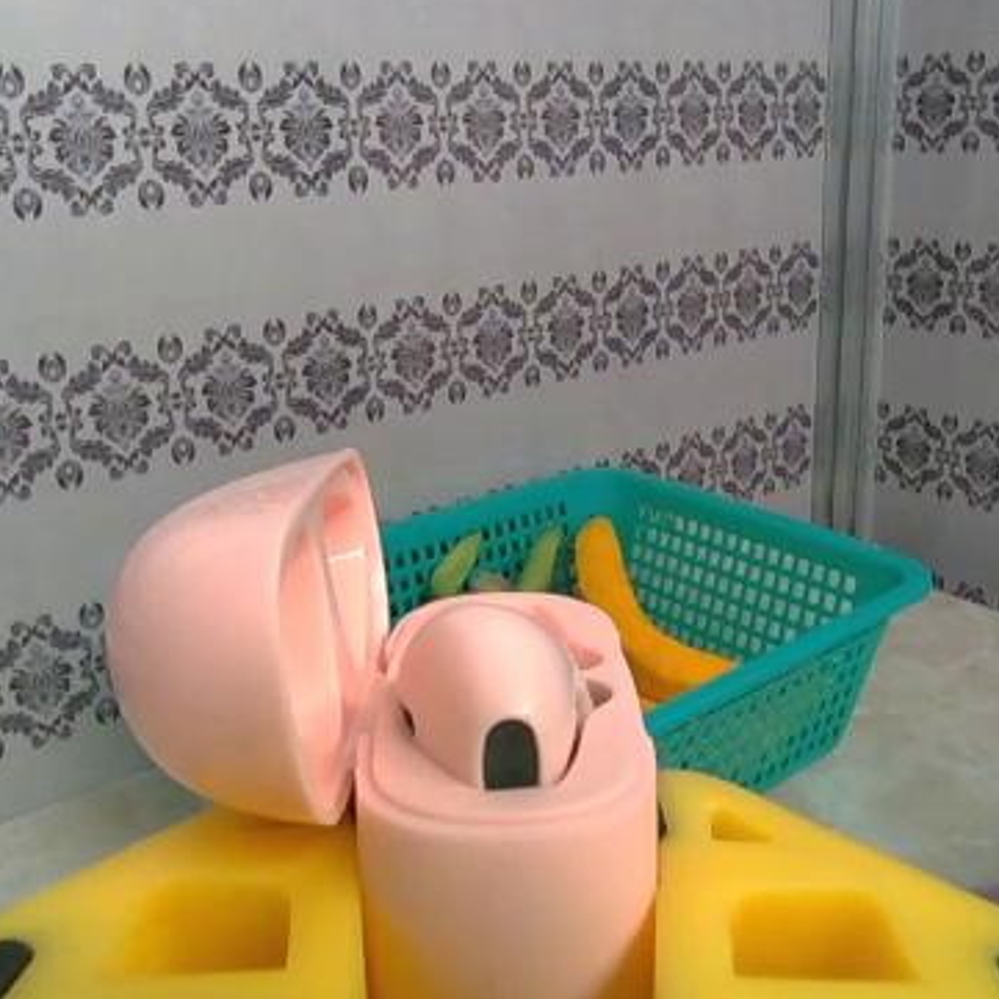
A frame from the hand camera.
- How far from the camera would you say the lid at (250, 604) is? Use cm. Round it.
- around 7 centimetres
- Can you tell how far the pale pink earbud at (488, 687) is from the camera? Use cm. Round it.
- around 7 centimetres
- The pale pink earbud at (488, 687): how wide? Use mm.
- around 13 millimetres
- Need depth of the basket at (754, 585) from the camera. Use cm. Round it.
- around 65 centimetres
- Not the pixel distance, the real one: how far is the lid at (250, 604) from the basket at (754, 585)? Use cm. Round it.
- around 61 centimetres
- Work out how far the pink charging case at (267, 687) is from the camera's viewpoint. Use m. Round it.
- around 0.06 metres
